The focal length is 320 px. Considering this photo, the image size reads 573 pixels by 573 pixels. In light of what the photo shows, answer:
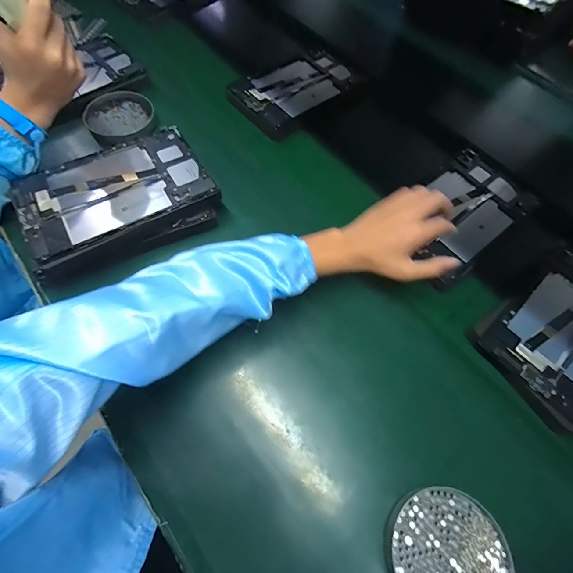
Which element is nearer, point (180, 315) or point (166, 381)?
point (180, 315)

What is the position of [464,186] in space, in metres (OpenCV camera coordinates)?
(0.299, -0.168, 0.541)

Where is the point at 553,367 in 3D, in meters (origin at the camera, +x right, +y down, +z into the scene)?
(0.331, 0.101, 0.400)

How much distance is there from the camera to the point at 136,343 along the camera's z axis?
0.246 metres

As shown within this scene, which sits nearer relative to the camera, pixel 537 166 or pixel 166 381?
pixel 166 381

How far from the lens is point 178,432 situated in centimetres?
36.5

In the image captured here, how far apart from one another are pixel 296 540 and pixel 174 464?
0.485ft

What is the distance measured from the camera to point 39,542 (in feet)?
0.683

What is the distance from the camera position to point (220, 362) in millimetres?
395

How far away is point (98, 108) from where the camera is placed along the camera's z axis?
1.886 feet

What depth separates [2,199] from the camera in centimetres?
45.7

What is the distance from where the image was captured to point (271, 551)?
321 millimetres

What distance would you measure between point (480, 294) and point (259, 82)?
1.814 feet

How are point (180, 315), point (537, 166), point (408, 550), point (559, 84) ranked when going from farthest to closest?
point (537, 166), point (559, 84), point (408, 550), point (180, 315)

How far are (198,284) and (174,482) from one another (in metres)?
0.218

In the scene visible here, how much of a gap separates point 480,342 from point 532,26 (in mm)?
753

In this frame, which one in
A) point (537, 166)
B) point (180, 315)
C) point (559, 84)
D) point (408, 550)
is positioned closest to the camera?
point (180, 315)

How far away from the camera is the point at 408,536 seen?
317 millimetres

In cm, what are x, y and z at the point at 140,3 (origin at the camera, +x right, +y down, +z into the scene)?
(-35.2, -68.1, 77.4)

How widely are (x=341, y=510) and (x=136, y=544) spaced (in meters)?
0.199

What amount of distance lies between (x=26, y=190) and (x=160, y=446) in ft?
1.251

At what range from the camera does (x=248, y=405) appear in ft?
1.235

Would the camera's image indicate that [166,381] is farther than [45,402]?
Yes
